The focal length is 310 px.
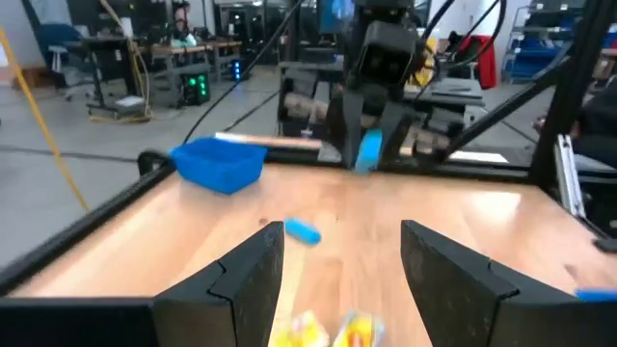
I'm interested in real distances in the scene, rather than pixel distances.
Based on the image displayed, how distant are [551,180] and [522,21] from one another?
5.796m

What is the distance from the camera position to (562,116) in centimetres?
54.4

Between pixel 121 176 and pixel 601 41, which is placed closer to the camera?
pixel 601 41

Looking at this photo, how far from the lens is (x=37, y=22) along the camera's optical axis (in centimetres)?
453.7

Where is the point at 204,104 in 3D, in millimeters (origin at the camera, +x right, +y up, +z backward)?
(-1553, 1055, -4560)

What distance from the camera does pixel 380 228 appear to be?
17.91 inches

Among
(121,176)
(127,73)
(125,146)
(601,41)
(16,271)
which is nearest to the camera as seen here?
(16,271)

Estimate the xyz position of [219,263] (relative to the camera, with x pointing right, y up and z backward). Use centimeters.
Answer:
(-2.2, -2.0, -7.3)

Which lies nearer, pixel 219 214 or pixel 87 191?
pixel 219 214

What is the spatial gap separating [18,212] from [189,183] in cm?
216.2

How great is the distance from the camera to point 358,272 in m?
0.371

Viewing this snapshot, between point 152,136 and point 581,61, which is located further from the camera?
point 152,136

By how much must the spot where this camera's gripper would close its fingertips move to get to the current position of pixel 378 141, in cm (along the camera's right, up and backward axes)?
(3.9, 4.5, -11.9)

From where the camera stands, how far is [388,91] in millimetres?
305

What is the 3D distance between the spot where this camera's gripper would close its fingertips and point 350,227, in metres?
0.353

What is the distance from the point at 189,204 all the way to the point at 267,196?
4.95 inches

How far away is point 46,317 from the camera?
0.036 m

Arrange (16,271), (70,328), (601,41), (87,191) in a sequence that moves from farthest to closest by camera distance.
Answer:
(87,191) > (601,41) > (16,271) > (70,328)

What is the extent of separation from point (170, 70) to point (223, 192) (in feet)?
14.387

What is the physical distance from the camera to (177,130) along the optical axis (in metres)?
3.566

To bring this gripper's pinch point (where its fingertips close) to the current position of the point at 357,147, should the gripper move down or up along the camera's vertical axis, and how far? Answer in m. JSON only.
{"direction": "up", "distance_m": 0.042}

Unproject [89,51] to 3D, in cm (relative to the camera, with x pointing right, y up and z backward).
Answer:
(-263.7, 148.8, -367.3)

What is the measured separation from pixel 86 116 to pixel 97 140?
1094mm

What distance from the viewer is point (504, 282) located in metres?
0.063

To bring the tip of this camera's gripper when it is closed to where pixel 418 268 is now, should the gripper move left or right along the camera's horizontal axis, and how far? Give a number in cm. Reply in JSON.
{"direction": "right", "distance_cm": 2.1}

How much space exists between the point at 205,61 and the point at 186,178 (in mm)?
4748

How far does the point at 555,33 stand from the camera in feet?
16.074
